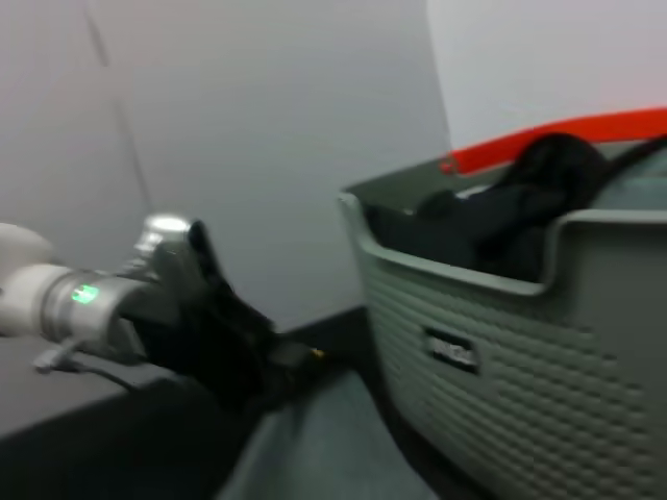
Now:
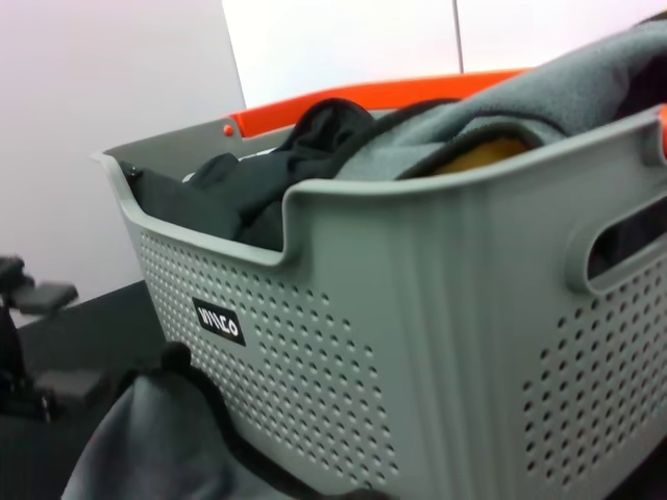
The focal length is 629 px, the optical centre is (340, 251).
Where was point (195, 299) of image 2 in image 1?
[425, 328]
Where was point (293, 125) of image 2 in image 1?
[510, 162]
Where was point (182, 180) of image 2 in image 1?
[408, 215]
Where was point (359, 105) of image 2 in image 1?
[582, 139]
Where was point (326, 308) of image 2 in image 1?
[586, 342]
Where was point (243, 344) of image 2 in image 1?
[477, 375]
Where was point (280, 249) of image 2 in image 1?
[535, 280]
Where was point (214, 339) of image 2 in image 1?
[442, 368]
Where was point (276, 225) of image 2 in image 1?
[529, 256]
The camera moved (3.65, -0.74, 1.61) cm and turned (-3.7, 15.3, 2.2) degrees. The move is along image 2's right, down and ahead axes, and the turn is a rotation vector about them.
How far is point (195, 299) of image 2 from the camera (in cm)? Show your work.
Same point in image 1: (425, 328)
Lens distortion: small
Corrected for the turn = (425, 328) rotated by (3.7, -15.3, -2.2) degrees = (258, 287)
Shift in x = 258 − 195 = 63 px
Pixels from centre = 258 − 340 = -82 px
Depth = (focal length × move right − pixels from centre × move ahead) ÷ shift = (629 × 3.65 − (-82) × 1.61) ÷ 63 = (2295.85 − (-132.02)) ÷ 63 = 2427.87 ÷ 63 = 38.5 cm
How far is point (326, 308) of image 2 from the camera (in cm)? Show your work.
Same point in image 1: (586, 342)
Lens distortion: small
Corrected for the turn = (586, 342) rotated by (3.7, -15.3, -2.2) degrees = (408, 290)
Shift in x = 408 − 326 = 82 px
Pixels from centre = 408 − 340 = 68 px
Depth = (focal length × move right − pixels from centre × move ahead) ÷ shift = (629 × 3.65 − 68 × 1.61) ÷ 82 = (2295.85 − 109.48) ÷ 82 = 2186.37 ÷ 82 = 26.7 cm
